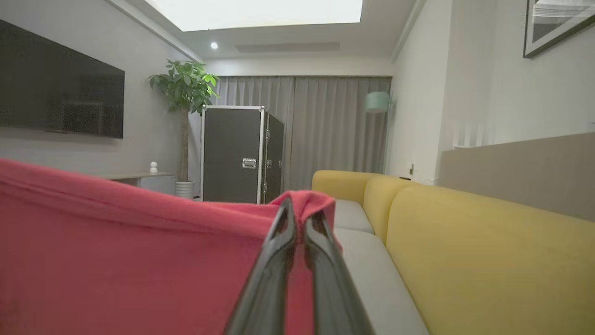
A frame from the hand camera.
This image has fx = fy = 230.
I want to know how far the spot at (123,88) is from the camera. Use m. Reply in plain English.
2.31 m, roughly.
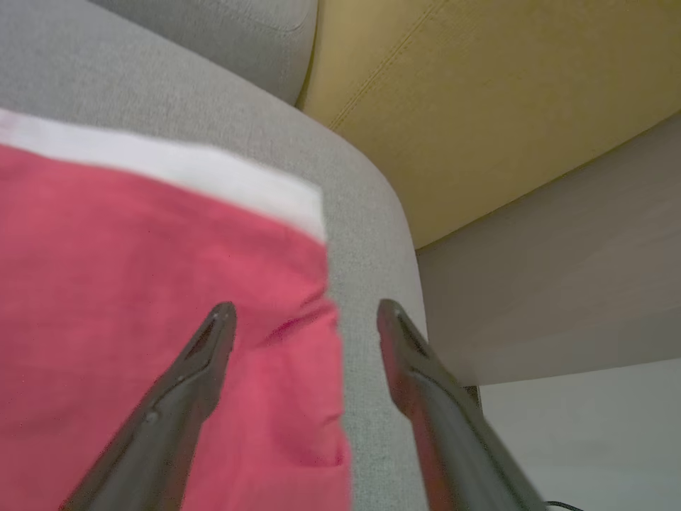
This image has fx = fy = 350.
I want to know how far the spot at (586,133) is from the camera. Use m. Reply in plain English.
0.41 m, roughly.
